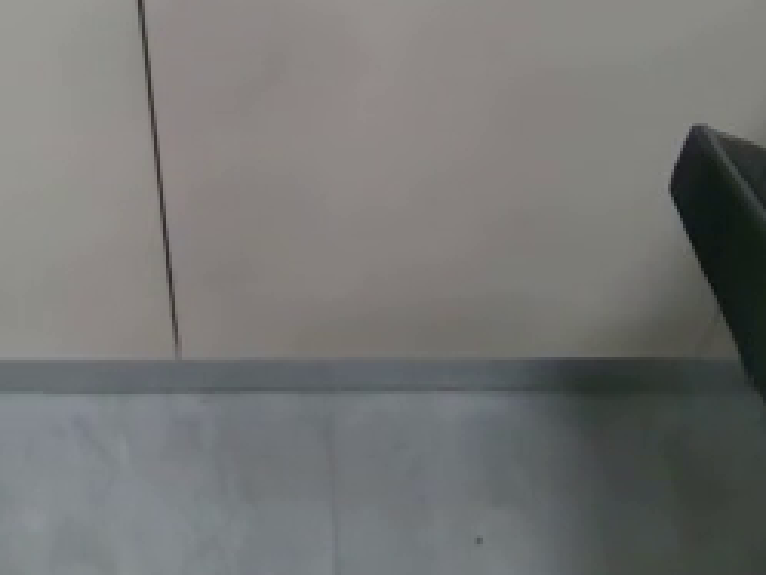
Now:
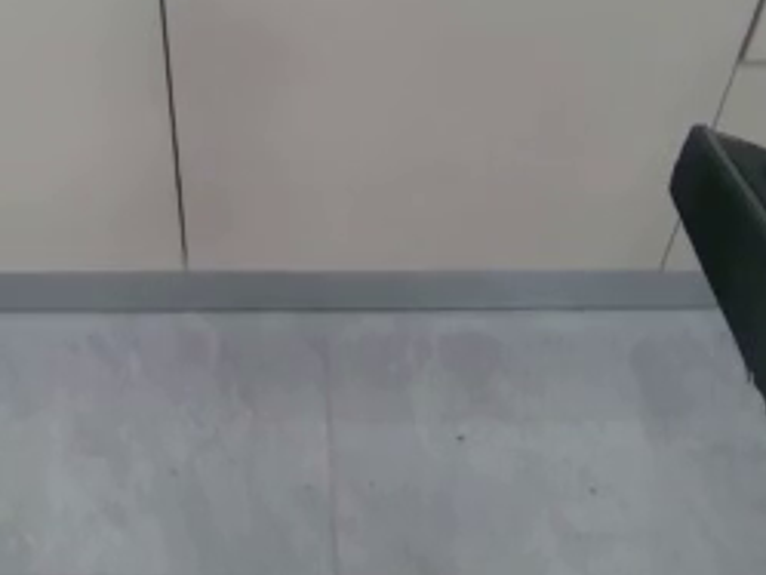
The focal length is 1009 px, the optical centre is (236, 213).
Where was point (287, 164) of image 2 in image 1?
[290, 251]
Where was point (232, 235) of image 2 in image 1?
[229, 322]
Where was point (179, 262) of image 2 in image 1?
[171, 345]
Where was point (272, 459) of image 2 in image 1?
[273, 566]
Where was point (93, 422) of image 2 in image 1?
[79, 521]
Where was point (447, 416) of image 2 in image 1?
[464, 515]
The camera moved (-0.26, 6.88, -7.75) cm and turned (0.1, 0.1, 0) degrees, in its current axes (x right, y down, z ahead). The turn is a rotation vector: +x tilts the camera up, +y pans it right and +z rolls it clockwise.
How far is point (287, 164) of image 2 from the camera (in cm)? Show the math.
In image 1: (290, 251)
Lens distortion: small
Corrected for the turn = (290, 251) rotated by (-0.1, -0.1, 0) degrees = (288, 253)
Disparity in y = 253 - 164 = 89 px
Pixels from centre = 253 - 213 = 40 px
Depth = (focal length × move down - pixels from centre × move ahead) / disparity = (1009 × 6.88 - 40 × (-7.75)) / 89 = (6941.92 - (-310)) / 89 = 7251.92 / 89 = 81.5 cm
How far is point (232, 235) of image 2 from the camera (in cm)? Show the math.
In image 1: (229, 322)
Lens distortion: small
Corrected for the turn = (229, 322) rotated by (-0.1, -0.1, 0) degrees = (227, 324)
Disparity in y = 324 - 235 = 89 px
Pixels from centre = 324 - 213 = 111 px
Depth = (focal length × move down - pixels from centre × move ahead) / disparity = (1009 × 6.88 - 111 × (-7.75)) / 89 = (6941.92 - (-860.25)) / 89 = 7802.17 / 89 = 87.7 cm
